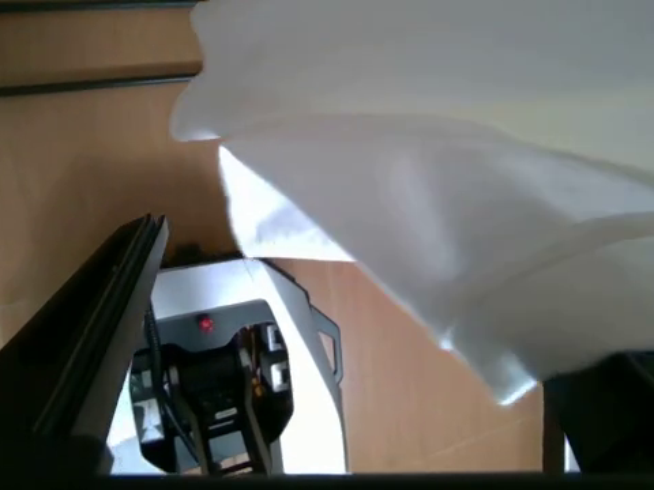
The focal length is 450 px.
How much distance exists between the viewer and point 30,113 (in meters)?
0.91

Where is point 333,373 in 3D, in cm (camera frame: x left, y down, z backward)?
(-1.1, 29.6, -102.7)

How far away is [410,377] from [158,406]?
2.702ft

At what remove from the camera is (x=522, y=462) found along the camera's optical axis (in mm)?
1727

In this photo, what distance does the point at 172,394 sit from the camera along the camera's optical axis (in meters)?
0.94

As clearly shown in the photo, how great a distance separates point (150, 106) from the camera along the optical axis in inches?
39.78

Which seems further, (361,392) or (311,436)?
(361,392)

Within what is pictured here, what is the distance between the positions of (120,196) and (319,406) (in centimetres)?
67.2

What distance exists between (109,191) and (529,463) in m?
1.76

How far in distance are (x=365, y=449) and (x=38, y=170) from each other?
122.2 centimetres

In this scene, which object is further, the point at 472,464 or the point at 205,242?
the point at 472,464

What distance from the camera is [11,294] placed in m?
0.95

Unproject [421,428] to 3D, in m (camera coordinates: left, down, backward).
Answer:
(-0.312, 0.612, -1.506)

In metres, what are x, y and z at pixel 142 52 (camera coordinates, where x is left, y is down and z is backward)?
(0.425, -0.443, -0.984)

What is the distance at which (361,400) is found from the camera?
4.574 feet

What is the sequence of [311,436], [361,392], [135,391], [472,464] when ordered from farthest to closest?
[472,464] > [361,392] > [311,436] > [135,391]

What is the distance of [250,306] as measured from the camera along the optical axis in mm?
944

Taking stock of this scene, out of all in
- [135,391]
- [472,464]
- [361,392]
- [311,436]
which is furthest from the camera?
[472,464]

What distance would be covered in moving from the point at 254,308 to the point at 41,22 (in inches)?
30.06

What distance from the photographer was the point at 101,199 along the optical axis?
999mm

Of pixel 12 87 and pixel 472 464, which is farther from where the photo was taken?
pixel 472 464

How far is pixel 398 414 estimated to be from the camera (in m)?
1.46

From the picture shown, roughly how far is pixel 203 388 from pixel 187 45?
2.595ft
